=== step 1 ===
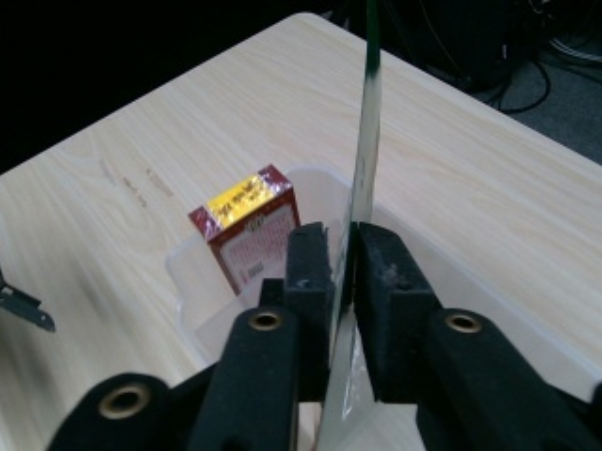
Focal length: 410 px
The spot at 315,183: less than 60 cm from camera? yep
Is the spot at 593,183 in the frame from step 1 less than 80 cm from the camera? yep
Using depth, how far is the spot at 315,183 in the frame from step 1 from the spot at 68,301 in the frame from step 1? 24.1 cm
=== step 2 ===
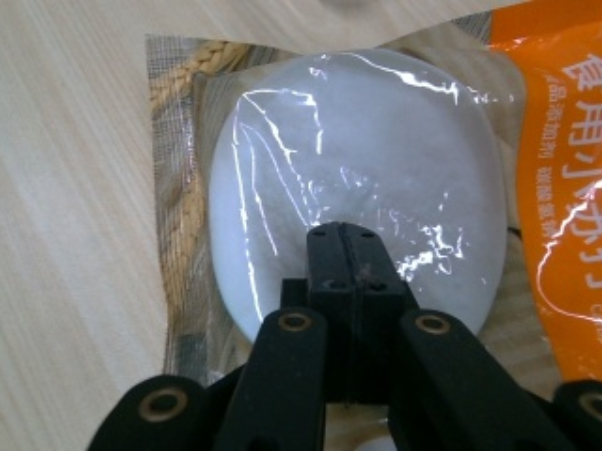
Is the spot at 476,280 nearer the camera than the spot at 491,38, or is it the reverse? the spot at 476,280
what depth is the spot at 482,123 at 13.8 cm
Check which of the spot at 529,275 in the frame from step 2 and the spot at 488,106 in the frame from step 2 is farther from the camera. the spot at 488,106 in the frame from step 2
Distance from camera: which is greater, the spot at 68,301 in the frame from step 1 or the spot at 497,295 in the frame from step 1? the spot at 68,301 in the frame from step 1
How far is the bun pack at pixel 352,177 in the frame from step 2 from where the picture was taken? 12.9 cm
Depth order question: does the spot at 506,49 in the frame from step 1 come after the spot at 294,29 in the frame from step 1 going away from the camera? yep
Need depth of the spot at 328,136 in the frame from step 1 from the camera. 42.8 cm
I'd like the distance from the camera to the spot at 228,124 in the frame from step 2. 13.5 cm
